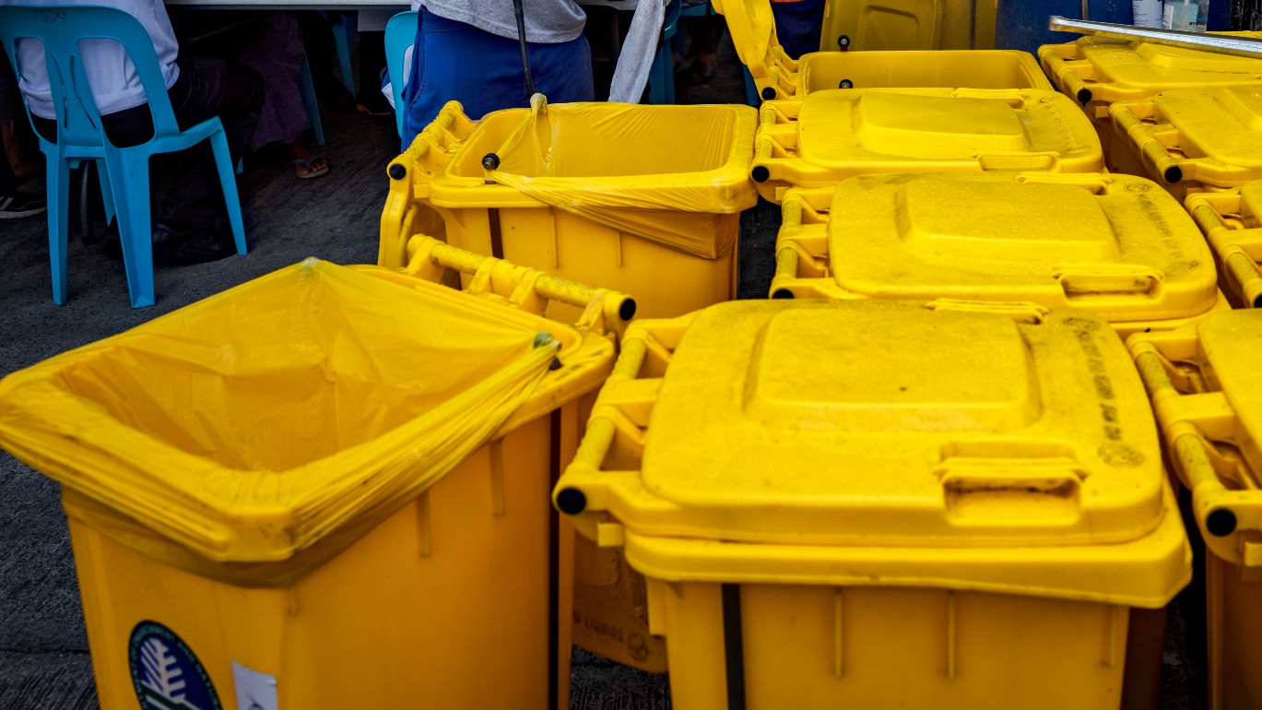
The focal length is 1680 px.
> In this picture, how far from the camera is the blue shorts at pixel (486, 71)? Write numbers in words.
three hundred sixty-four centimetres
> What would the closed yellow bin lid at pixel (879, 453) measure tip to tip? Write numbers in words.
sixty-eight centimetres
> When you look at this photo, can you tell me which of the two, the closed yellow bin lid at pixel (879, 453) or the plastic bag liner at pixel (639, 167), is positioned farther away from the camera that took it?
the plastic bag liner
